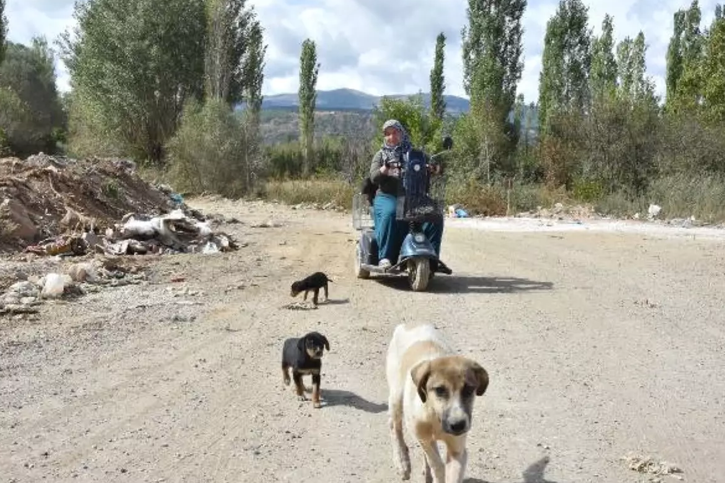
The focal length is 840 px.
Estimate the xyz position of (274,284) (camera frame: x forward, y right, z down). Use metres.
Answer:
(11.93, -1.24, 0.61)

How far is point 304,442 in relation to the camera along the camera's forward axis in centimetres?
558

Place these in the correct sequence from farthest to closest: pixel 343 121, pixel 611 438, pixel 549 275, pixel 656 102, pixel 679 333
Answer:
pixel 343 121 → pixel 656 102 → pixel 549 275 → pixel 679 333 → pixel 611 438

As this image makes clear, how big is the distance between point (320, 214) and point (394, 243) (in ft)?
47.2

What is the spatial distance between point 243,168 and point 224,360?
79.0 ft

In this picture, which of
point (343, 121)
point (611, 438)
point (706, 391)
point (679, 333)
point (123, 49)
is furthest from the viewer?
point (343, 121)

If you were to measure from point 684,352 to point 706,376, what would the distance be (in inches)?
34.0

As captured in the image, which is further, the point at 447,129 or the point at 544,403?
the point at 447,129

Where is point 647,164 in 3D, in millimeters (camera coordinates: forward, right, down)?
(26574, 8994, -2434)

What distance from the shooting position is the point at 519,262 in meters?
14.4

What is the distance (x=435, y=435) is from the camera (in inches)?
169

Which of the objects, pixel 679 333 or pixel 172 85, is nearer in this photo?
pixel 679 333

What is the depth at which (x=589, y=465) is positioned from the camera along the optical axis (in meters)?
5.23

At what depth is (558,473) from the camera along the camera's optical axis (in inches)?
201

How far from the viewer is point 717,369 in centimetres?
753

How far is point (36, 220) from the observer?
590 inches

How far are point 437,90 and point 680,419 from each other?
119 feet

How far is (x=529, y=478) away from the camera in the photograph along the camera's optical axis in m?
5.02

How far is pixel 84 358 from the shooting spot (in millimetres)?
7647

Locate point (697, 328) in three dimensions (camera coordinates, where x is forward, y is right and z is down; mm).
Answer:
(9276, 3685, 959)

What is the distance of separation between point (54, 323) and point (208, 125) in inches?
890

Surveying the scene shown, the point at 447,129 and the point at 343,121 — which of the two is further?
the point at 343,121

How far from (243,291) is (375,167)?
8.20 ft
